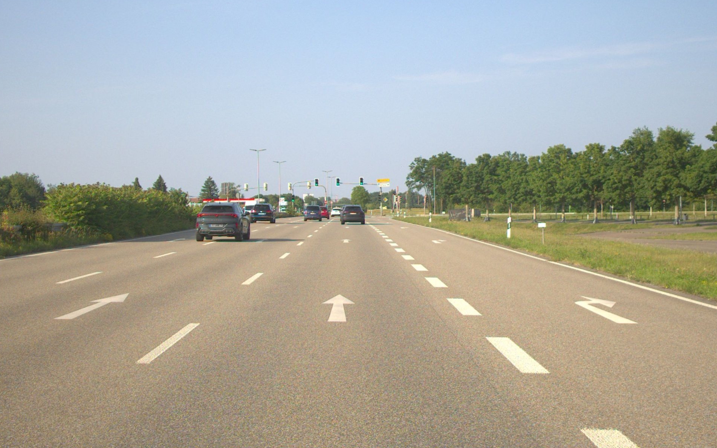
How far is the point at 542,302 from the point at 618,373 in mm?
8327

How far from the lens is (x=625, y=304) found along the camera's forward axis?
65.2 feet

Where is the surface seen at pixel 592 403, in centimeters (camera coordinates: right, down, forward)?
(182, 139, 1009)

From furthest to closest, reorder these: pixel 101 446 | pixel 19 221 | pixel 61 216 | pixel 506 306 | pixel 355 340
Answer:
pixel 61 216, pixel 19 221, pixel 506 306, pixel 355 340, pixel 101 446

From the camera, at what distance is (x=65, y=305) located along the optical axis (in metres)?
18.9

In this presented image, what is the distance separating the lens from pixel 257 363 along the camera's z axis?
488 inches

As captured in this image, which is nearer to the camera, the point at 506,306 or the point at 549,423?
the point at 549,423

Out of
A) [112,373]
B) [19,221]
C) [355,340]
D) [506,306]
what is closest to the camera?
[112,373]

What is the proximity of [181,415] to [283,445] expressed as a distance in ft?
4.58

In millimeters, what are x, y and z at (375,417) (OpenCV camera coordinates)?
(126, 1392, 9348)

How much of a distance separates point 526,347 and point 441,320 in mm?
3218

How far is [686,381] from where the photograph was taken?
11303 millimetres

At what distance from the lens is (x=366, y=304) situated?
19.5 m

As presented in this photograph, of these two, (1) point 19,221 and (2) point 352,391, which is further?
(1) point 19,221

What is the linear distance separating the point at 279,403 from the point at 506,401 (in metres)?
1.78

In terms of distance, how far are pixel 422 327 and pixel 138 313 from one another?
4.19 metres

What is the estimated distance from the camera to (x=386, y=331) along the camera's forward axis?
15.5 metres

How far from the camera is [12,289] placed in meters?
22.4

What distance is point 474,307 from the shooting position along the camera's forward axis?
19.1 m

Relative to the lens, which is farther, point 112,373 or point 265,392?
point 112,373

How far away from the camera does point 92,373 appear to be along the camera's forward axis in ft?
37.7

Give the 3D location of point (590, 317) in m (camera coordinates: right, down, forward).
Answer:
(3.18, 1.27, 17.72)

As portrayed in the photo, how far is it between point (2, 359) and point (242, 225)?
37664 mm
